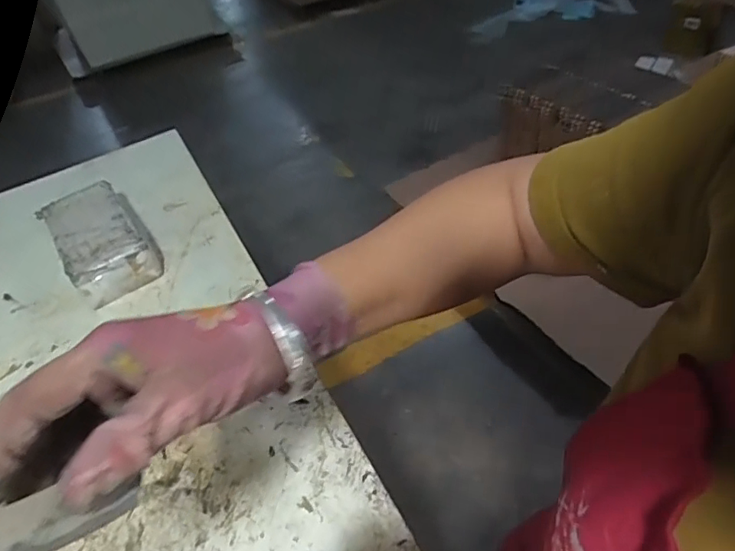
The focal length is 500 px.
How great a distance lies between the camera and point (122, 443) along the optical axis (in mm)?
196

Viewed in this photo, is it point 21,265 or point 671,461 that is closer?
point 671,461

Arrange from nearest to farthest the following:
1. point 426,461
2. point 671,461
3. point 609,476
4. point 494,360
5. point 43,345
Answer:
point 671,461 → point 609,476 → point 43,345 → point 426,461 → point 494,360

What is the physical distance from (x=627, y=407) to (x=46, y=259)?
0.829 meters

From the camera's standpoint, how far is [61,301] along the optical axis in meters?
0.696

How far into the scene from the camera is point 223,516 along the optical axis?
1.532 feet

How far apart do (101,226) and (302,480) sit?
45.9 centimetres

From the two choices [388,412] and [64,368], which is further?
[388,412]

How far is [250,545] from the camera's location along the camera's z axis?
443mm

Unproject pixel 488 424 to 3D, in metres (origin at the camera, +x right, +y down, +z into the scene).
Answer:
(0.337, 0.413, 1.401)

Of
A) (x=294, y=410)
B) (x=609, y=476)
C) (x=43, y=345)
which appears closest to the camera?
(x=609, y=476)

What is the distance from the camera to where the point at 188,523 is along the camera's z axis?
0.467 metres

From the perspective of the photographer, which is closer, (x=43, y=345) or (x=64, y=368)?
(x=64, y=368)

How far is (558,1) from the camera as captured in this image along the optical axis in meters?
1.998

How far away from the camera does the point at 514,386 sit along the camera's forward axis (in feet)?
4.759

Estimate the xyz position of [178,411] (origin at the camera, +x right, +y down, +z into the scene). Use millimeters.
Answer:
(-77, 55, 205)

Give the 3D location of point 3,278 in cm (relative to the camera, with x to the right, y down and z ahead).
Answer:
(-55.0, 0.4, 76.2)

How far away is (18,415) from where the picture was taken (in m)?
0.196

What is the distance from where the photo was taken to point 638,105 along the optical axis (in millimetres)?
1446

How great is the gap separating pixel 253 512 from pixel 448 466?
0.991 meters

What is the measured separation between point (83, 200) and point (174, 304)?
24.1cm

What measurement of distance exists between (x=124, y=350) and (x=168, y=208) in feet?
2.231

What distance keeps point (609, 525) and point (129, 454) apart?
190mm
